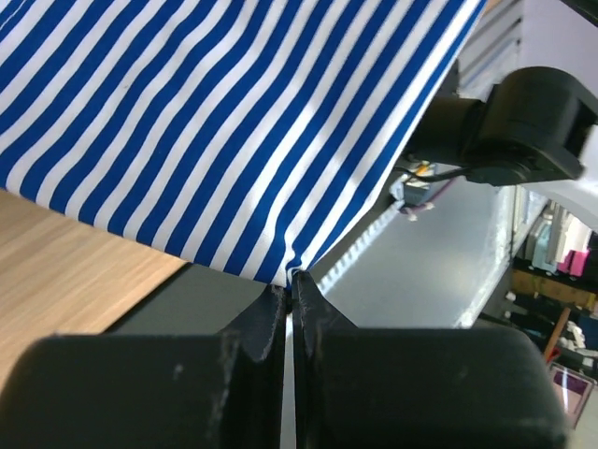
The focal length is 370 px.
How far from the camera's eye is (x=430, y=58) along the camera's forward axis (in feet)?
0.46

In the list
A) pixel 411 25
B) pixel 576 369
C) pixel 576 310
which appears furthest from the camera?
pixel 576 310

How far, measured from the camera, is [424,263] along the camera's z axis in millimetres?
504

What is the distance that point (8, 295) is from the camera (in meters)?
0.17

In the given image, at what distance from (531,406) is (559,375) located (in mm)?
2995

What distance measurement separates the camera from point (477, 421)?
29mm

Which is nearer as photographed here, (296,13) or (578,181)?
(296,13)

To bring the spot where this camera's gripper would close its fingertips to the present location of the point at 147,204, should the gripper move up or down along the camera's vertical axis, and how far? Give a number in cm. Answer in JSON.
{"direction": "up", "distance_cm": 2.6}

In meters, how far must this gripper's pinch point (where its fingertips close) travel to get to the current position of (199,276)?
0.12

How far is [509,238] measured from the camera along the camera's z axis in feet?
2.64

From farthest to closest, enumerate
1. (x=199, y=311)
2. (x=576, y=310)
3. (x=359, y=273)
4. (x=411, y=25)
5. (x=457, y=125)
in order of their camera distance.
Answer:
(x=576, y=310), (x=359, y=273), (x=457, y=125), (x=199, y=311), (x=411, y=25)

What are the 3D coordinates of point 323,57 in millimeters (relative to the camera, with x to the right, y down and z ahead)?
(9, -65, 141)

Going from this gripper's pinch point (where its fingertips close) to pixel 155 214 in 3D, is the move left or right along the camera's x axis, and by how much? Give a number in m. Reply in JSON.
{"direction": "left", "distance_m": 0.050}

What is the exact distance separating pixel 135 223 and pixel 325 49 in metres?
0.10

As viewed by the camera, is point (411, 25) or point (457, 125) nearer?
point (411, 25)

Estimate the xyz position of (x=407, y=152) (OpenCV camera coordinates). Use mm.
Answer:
(107, -73, 363)

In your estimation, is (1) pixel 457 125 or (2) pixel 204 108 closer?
(2) pixel 204 108

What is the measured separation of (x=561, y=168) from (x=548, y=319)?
309.7cm

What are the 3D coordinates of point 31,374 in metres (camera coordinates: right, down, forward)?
(-0.023, 0.013, 0.031)

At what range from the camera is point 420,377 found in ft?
0.10

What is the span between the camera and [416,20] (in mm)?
137

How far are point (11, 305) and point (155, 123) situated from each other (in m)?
0.12

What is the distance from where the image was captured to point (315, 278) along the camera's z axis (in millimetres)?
334

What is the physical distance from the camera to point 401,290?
474mm

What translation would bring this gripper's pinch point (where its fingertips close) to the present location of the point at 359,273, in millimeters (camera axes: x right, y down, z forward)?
(66, 31, 239)

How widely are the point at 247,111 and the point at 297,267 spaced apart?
0.202ft

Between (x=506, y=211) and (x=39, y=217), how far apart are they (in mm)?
777
